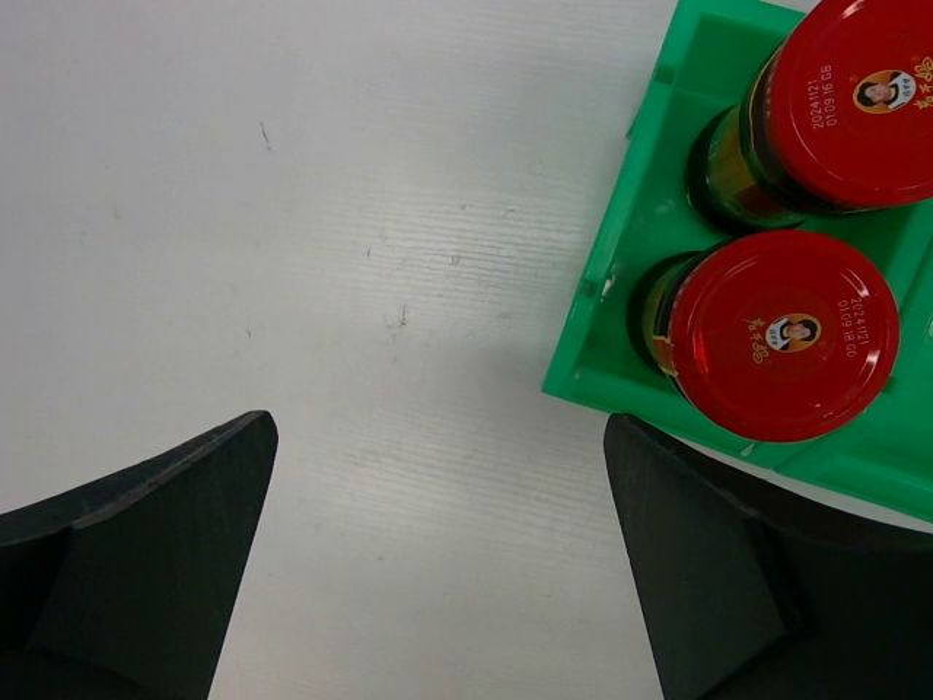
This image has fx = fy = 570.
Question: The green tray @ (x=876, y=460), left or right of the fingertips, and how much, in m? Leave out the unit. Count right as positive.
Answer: 0.200

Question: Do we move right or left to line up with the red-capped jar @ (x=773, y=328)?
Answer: right

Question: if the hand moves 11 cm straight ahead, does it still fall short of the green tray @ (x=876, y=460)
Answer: Nope.

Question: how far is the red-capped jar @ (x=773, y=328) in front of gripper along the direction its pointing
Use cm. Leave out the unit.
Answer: 3.5

